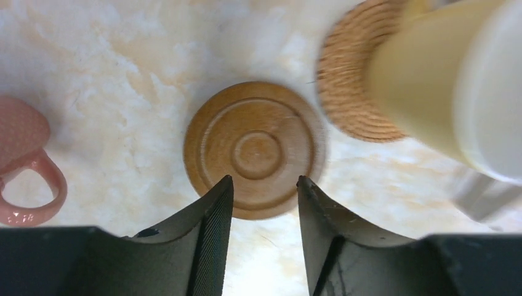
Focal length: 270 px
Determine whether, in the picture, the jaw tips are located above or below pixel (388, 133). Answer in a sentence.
In the picture, the jaw tips are below pixel (388, 133).
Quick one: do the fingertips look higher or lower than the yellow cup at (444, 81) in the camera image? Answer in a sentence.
In the camera image, the fingertips appear lower than the yellow cup at (444, 81).
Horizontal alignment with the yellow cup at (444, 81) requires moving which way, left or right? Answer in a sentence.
Horizontally, the yellow cup at (444, 81) is offset from the gripper to the right.
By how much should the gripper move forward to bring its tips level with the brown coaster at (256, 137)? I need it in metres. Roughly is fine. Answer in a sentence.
The approach depth from the fingertips to the brown coaster at (256, 137) is about 0.05 m.
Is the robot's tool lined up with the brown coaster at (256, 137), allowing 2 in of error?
yes
